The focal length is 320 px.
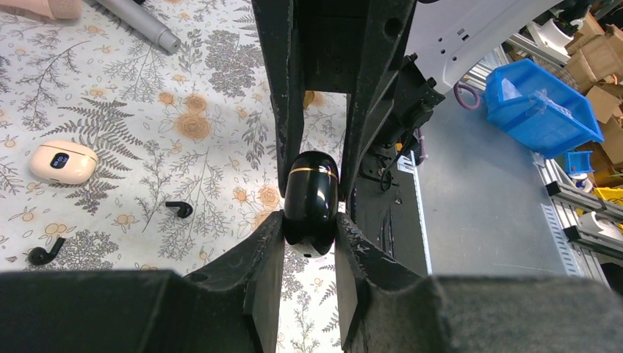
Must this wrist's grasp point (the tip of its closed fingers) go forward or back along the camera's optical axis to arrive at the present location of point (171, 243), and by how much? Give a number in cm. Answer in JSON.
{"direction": "forward", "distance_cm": 19.6}

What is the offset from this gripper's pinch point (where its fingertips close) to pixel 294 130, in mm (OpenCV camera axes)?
(-7, -43, 6)

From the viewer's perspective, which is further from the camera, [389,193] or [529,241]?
[529,241]

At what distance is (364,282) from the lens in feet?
0.229

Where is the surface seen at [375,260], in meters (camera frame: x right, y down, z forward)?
(0.017, 0.022, 0.088)

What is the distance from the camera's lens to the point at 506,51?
1.146m

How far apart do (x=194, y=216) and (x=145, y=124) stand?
0.140 m

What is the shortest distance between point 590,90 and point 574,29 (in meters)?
1.857

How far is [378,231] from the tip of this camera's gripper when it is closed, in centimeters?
33.7

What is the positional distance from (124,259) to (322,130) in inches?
13.16

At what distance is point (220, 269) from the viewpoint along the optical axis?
7.9 cm

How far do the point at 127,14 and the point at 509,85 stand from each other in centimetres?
82.6

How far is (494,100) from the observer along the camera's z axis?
29.32 inches

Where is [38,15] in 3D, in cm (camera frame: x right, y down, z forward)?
(-36.5, -21.8, 41.7)

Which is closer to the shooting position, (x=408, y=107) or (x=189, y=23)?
(x=408, y=107)

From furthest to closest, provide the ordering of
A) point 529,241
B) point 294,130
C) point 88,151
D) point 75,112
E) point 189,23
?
1. point 529,241
2. point 189,23
3. point 75,112
4. point 88,151
5. point 294,130

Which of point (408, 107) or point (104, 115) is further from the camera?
point (408, 107)

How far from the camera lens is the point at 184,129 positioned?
0.422 metres

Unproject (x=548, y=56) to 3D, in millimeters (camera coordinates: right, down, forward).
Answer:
(878, -458, 1165)

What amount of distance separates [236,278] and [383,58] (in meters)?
0.109

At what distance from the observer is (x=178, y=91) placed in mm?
448

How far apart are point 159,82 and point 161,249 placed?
0.795 ft

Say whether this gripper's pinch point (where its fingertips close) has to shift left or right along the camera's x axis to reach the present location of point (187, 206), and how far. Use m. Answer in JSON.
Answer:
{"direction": "left", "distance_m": 0.142}

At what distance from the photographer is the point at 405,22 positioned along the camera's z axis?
5.10 inches

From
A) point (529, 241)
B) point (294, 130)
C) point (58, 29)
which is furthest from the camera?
point (529, 241)

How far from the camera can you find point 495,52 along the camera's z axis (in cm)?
101.0

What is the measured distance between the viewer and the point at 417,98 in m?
0.441
